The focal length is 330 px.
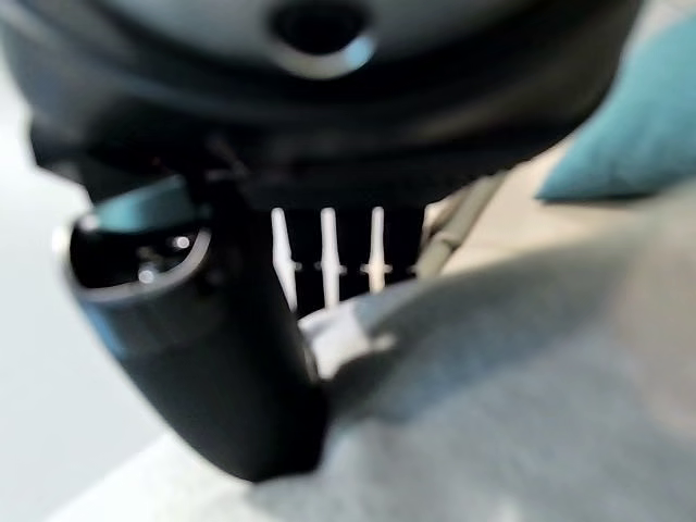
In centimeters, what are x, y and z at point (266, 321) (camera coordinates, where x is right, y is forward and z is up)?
(-1.6, 6.6, -1.0)

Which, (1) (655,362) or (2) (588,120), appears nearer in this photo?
(2) (588,120)

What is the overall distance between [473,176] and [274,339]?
0.172ft

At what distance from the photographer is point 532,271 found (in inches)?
4.30

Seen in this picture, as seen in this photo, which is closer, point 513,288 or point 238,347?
point 238,347

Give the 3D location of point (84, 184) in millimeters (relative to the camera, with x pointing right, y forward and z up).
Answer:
(-43, 54, 14)

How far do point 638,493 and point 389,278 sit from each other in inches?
3.91

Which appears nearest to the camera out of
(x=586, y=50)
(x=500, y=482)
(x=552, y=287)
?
(x=586, y=50)

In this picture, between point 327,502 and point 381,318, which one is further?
point 381,318

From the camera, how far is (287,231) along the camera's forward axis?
0.123 meters

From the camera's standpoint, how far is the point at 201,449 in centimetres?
7.7

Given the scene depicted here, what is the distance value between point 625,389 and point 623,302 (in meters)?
0.030

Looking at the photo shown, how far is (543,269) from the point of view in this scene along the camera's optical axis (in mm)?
109

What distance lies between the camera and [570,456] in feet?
0.227

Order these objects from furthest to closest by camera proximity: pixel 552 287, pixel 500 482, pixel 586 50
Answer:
pixel 552 287 > pixel 500 482 > pixel 586 50

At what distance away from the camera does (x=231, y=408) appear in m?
0.070

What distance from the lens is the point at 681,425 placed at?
69 millimetres

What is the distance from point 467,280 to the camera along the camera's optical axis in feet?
0.370

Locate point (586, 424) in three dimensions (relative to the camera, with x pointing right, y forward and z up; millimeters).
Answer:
(54, 73, -34)

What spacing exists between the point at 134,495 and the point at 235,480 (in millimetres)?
51

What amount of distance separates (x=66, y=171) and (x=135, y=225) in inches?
0.54

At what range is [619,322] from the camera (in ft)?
0.299

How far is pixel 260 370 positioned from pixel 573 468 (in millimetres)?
68
